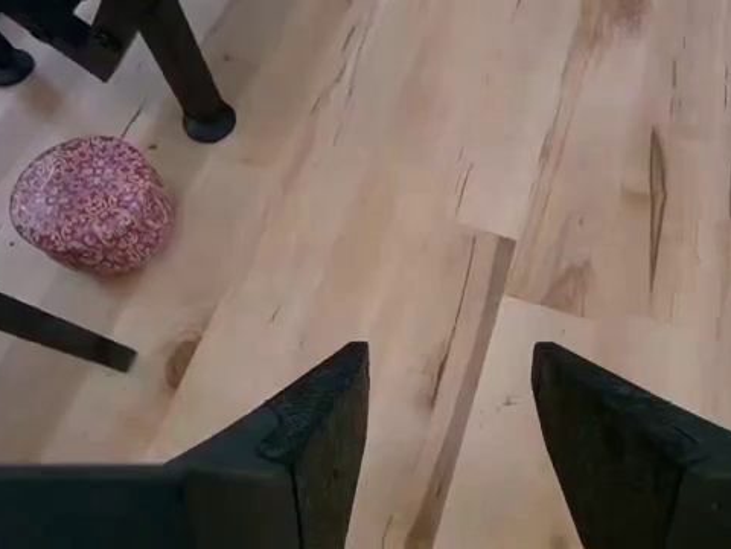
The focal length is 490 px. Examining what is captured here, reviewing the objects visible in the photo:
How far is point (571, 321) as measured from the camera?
0.749 feet

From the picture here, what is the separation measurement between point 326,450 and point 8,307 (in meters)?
0.14

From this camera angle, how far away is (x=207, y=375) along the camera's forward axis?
0.24m

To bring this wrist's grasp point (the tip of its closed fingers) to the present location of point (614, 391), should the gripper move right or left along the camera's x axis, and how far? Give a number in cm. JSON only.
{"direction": "right", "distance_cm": 2.0}

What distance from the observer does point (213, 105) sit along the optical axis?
0.28 m

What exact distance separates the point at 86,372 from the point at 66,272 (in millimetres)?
56

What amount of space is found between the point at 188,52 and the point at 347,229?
0.374 feet

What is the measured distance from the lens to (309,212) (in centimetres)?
26.4

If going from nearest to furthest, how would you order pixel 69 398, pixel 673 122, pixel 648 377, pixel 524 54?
1. pixel 648 377
2. pixel 69 398
3. pixel 673 122
4. pixel 524 54

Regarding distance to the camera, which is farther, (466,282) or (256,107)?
(256,107)

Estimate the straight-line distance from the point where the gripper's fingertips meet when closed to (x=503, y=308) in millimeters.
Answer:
135

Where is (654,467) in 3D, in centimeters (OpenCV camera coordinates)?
(3.7, 2.5, 6.0)

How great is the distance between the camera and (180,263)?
0.26 m

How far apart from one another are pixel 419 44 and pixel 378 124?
0.07 metres

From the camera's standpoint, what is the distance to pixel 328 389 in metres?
0.08

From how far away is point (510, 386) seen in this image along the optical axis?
220mm

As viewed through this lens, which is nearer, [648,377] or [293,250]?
[648,377]

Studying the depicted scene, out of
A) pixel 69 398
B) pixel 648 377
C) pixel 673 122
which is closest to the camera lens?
pixel 648 377

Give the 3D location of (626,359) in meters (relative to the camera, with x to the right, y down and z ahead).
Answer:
(0.122, 0.040, 0.219)

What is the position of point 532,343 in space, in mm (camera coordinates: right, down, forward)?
(79, 33, 226)

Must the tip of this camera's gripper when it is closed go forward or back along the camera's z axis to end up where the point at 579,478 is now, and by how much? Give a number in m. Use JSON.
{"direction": "back", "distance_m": 0.027}

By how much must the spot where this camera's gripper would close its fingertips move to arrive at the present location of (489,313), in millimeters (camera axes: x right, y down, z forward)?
(40, -1, 126)

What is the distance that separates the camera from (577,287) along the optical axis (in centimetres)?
23.4

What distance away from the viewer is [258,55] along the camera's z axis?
0.31 metres

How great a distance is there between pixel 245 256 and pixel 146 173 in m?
0.06

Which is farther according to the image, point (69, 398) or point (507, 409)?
point (69, 398)
